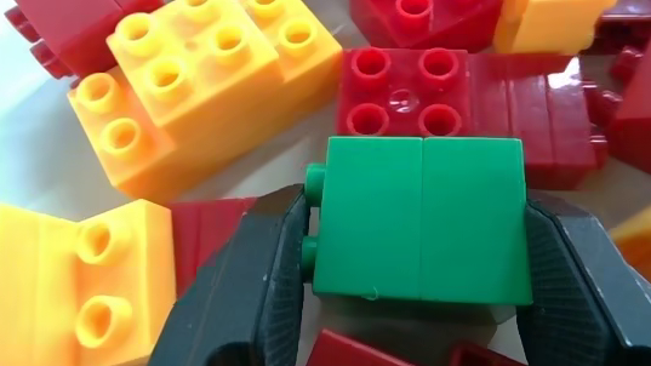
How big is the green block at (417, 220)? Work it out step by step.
Physical span ~ 3.9 cm
Opposite edges: (320, 220), (523, 221)
Span in pixels = sqrt((523 - 320)**2 + (221 - 220)**2) = 203 px
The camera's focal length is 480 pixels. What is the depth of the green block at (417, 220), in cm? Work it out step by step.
Depth = focal length * physical span / span in pixels = 480 * 3.9 / 203 = 9.2 cm
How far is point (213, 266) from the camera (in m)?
0.072
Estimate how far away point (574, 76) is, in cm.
11.6
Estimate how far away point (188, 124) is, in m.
0.107
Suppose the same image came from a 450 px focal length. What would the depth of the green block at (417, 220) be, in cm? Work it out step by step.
Depth = focal length * physical span / span in pixels = 450 * 3.9 / 203 = 8.6 cm
